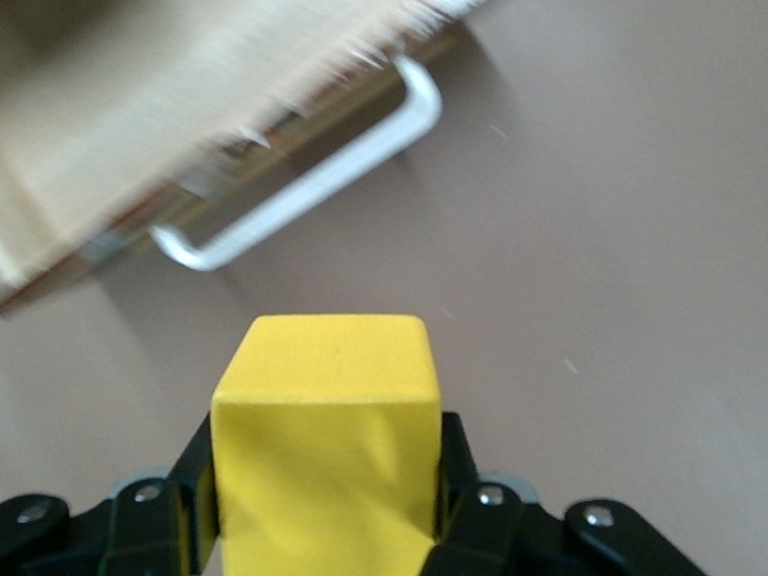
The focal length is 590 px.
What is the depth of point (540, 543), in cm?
10.6
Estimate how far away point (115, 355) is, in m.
0.49
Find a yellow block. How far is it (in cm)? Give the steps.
Location: (328, 401)
Opposite edges: (214, 451), (439, 451)
Span in pixels = 439 - 214 = 225 px
Actual span ≈ 4.9 cm
Depth = focal length × actual span / span in pixels = 590 × 4.9 / 225 = 12.8 cm
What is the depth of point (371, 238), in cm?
46.1
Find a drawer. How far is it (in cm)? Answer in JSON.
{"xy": [232, 12], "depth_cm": 32.8}
